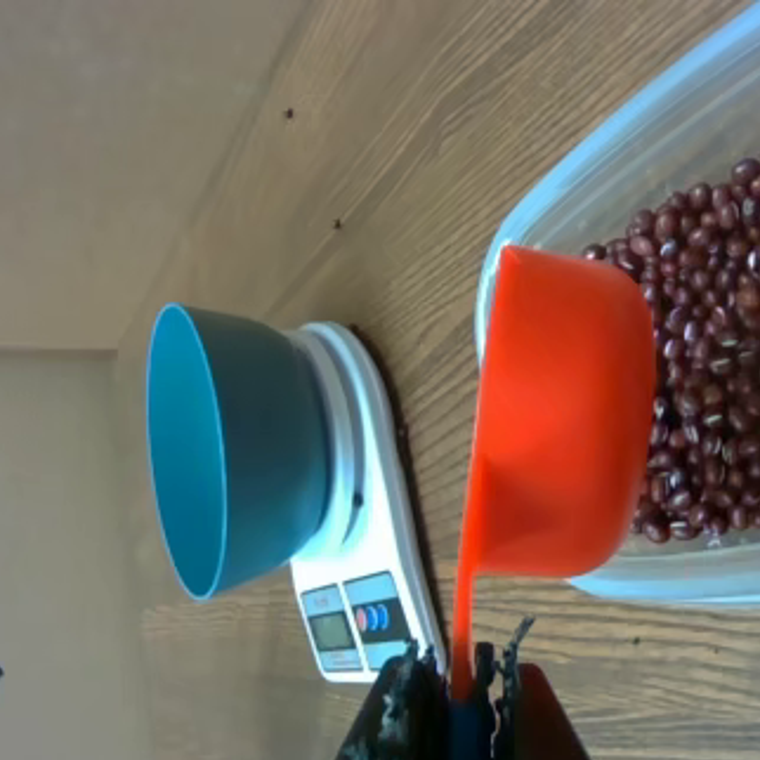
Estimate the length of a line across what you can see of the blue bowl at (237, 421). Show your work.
Actual size ~ 13.9 cm
Edge pixels: (225, 313), (251, 577)
Size in pixels = sqrt((251 - 225)**2 + (577 - 313)**2) = 265 px
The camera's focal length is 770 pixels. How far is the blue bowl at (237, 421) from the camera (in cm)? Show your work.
Distance = focal length * actual size / size in pixels = 770 * 13.9 / 265 = 40.4 cm
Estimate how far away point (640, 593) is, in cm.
19.3
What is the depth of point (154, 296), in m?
0.891
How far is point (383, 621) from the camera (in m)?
0.427
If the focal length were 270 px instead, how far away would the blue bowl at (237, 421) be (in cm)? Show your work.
Distance = focal length * actual size / size in pixels = 270 * 13.9 / 265 = 14.2 cm
